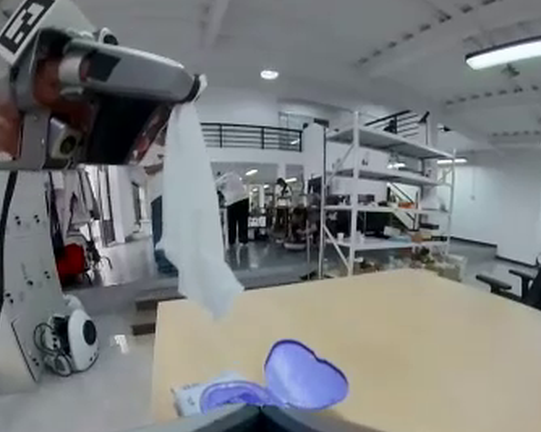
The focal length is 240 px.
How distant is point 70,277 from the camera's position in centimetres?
235.3

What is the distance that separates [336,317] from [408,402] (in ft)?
0.975

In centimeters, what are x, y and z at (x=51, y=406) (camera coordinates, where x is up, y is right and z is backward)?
(-108.1, -139.2, -87.4)

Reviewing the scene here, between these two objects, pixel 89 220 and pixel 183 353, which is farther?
pixel 89 220

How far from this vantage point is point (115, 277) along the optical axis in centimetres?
267.9

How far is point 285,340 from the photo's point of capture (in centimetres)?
32.9

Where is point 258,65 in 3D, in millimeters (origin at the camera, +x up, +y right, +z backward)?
(1887, -137, -2982)

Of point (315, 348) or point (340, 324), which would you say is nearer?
point (315, 348)

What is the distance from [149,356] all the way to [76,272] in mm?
1553

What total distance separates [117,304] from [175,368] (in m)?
2.684

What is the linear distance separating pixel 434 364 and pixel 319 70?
3.685m

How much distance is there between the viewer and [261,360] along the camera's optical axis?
1.259 feet

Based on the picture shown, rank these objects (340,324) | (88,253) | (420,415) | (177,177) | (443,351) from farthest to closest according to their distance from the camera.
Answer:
(88,253)
(340,324)
(443,351)
(420,415)
(177,177)

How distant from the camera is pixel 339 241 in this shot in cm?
301.5

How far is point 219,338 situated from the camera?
0.457 metres

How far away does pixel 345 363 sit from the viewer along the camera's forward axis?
1.214 ft

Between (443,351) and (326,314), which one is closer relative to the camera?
(443,351)

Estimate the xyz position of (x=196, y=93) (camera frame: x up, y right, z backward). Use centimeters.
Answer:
(9.5, -5.4, -18.1)

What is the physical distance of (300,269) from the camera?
3312 mm

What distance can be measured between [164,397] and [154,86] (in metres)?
0.386

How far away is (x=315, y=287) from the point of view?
0.778 m

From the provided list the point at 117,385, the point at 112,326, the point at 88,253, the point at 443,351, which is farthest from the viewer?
the point at 88,253

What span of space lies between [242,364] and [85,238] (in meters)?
3.234
